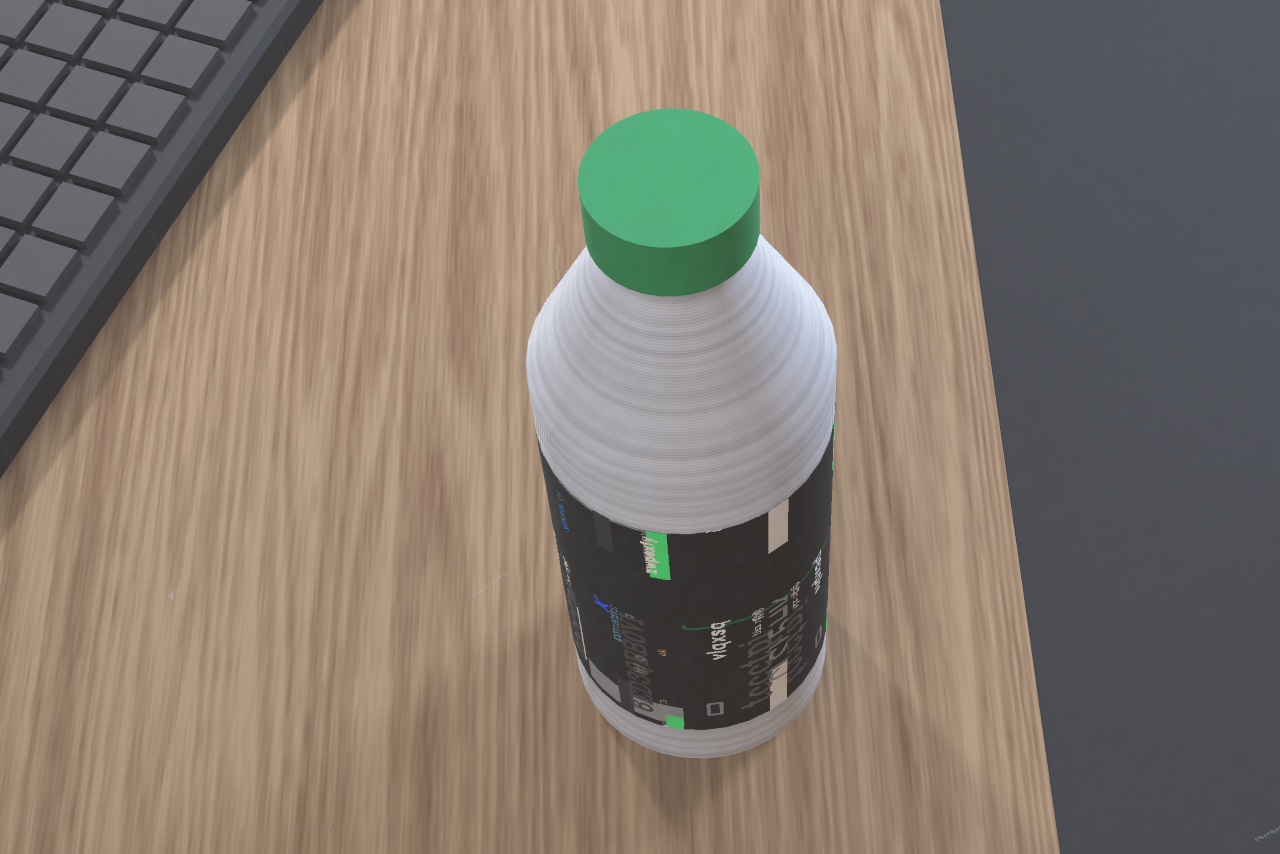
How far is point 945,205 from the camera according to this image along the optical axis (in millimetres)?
541

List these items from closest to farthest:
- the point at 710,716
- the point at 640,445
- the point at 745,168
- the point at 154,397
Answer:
1. the point at 745,168
2. the point at 640,445
3. the point at 710,716
4. the point at 154,397

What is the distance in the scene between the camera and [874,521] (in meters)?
0.488

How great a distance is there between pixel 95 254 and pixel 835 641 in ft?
0.715

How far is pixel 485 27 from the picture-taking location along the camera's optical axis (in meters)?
0.587

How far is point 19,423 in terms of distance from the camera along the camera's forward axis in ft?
1.666

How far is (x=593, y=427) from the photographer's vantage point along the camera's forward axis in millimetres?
361

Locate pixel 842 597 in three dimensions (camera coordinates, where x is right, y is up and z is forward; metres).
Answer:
(0.048, -0.040, 0.477)

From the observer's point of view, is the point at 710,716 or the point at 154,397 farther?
the point at 154,397

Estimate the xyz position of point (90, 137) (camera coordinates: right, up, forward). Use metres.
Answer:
(-0.149, 0.079, 0.552)

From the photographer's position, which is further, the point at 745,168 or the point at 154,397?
the point at 154,397

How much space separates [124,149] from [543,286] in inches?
4.71

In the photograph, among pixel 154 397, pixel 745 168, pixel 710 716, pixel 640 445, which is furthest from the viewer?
pixel 154 397

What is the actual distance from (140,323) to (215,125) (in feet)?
0.201

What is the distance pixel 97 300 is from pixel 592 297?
0.718 ft

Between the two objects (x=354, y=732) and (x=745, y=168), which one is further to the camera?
(x=354, y=732)

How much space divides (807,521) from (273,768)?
0.482 feet

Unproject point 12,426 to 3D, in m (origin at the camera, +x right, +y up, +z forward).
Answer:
(-0.156, 0.000, 0.505)

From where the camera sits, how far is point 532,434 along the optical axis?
1.666 feet

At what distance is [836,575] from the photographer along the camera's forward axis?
481mm

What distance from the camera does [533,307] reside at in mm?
530

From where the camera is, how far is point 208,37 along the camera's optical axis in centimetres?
56.8

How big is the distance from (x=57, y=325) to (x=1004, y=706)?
25.4cm
